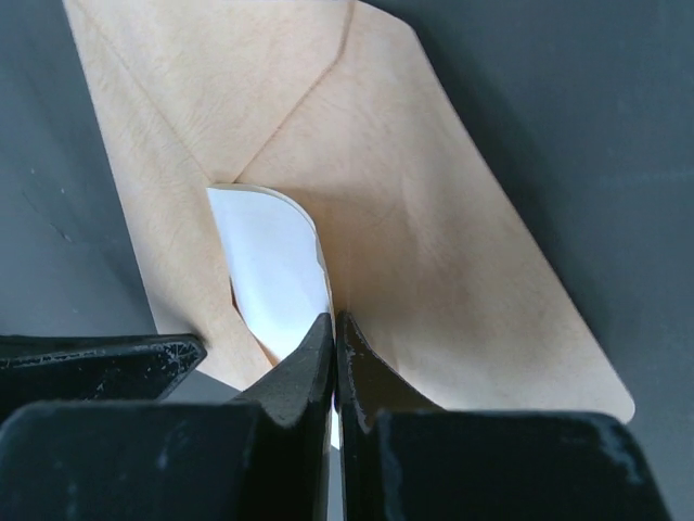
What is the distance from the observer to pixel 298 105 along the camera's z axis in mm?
118

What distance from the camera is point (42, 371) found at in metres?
0.163

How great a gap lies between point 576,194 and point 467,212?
0.025 meters

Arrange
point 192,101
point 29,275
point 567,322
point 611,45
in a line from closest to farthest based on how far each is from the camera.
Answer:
point 611,45
point 567,322
point 192,101
point 29,275

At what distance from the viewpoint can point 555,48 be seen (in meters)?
0.086

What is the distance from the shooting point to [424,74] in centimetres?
9.9

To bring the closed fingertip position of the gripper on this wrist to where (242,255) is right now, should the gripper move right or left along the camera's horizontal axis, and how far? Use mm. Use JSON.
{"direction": "left", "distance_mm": 35}

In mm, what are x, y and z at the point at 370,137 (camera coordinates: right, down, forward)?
(6, -34, 112)

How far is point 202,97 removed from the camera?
5.26 inches

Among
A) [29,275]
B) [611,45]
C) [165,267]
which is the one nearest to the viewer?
[611,45]

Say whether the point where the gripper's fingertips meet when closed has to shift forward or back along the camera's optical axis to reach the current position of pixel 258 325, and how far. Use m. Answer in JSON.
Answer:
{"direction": "forward", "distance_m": 0.025}

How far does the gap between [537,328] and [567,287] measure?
1.5cm

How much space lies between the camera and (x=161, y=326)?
0.219 meters

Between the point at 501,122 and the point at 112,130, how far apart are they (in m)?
0.145

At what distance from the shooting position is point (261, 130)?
12.9 centimetres

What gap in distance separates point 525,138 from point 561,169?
0.011m

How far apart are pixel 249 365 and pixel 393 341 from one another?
83 mm

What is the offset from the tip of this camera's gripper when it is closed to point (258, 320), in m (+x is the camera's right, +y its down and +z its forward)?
(-0.032, 0.003, 0.023)

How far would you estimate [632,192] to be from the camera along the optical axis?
3.59 inches

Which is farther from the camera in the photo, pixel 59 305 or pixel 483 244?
pixel 59 305

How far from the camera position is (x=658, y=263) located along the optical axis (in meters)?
0.095

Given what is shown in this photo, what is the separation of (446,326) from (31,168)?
0.214 metres

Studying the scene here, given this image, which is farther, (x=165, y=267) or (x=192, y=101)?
(x=165, y=267)

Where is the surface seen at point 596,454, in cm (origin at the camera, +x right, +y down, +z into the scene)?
(1.9, 1.4, 3.1)

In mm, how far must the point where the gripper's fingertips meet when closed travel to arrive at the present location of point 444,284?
43

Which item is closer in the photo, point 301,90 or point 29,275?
point 301,90

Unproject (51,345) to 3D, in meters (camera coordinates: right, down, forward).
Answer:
(-0.119, 0.033, 0.169)
